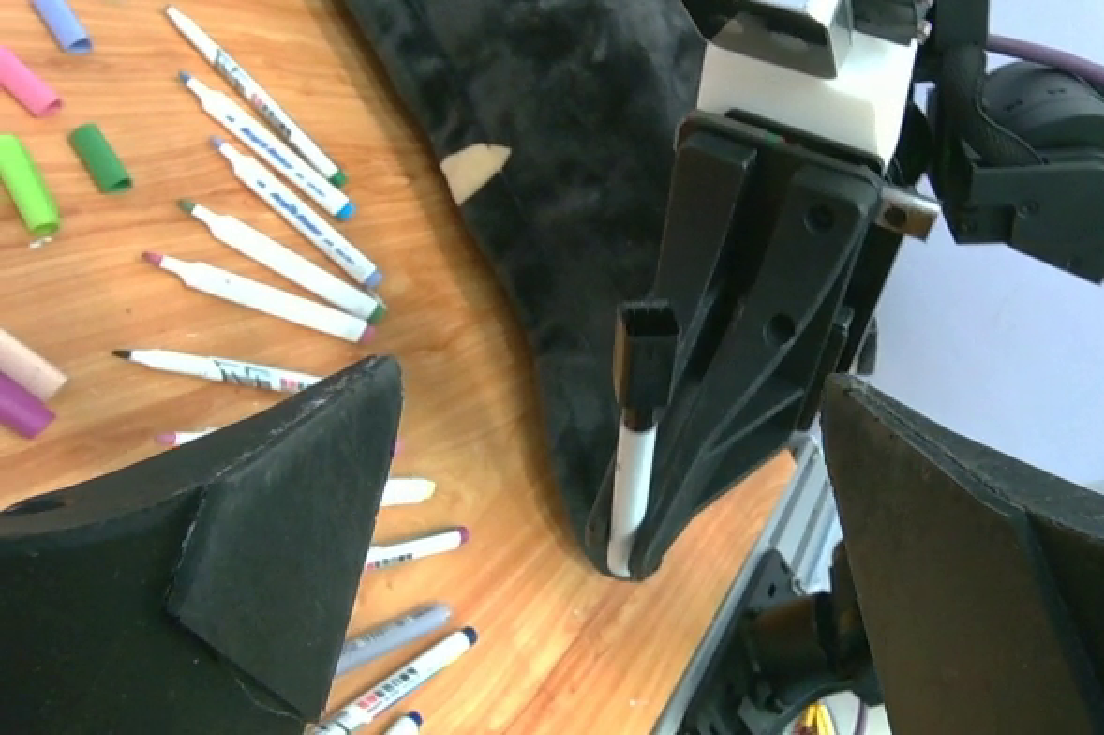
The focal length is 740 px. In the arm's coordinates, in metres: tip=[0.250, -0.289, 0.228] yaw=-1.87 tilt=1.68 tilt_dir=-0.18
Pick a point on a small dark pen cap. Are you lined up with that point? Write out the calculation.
Small dark pen cap: pixel (647, 327)
Going straight down, the gripper lands at: (158, 669)
Gap right in the image ≈ 0.006 m
Gap up in the image ≈ 0.015 m
Image right, in the arm's axes = (cos(yaw), sin(yaw)) = (cos(-1.87), sin(-1.87)) = (-0.295, -0.956)
Image up, in the arm's axes = (-sin(yaw), cos(yaw)) = (0.956, -0.295)
Move = gap right × image right + gap up × image up = 0.006 × (-0.295, -0.956) + 0.015 × (0.956, -0.295) = (0.013, -0.010) m
New position = tip + move = (0.250, -0.289) + (0.013, -0.010) = (0.263, -0.299) m
Length of the move = √(0.013² + (-0.010)²) = 0.016 m
Lined up (within 0.02 m)? 0.016 < 0.02, so yes
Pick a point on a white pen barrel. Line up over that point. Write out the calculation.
White pen barrel: pixel (634, 445)
Going straight down, the gripper lands at: (158, 669)
Gap right in the image ≈ 0.032 m
Gap up in the image ≈ 0.013 m
Image right, in the arm's axes = (cos(yaw), sin(yaw)) = (cos(-1.87), sin(-1.87)) = (-0.295, -0.956)
Image up, in the arm's axes = (-sin(yaw), cos(yaw)) = (0.956, -0.295)
Move = gap right × image right + gap up × image up = 0.032 × (-0.295, -0.956) + 0.013 × (0.956, -0.295) = (0.003, -0.034) m
New position = tip + move = (0.250, -0.289) + (0.003, -0.034) = (0.253, -0.323) m
Length of the move = √(0.003² + (-0.034)²) = 0.034 m
Lined up to begin with (within 0.02 m)? 0.034 ≥ 0.02, so no
